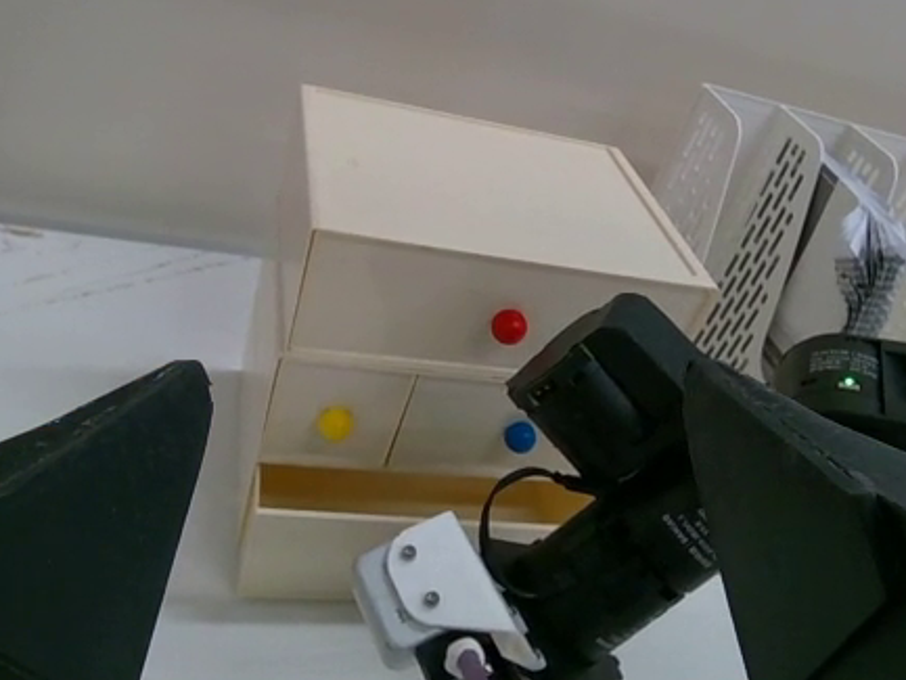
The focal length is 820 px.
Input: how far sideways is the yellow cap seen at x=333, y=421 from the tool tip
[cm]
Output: 7.0 centimetres left
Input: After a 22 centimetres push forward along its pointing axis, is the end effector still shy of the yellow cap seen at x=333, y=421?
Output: no
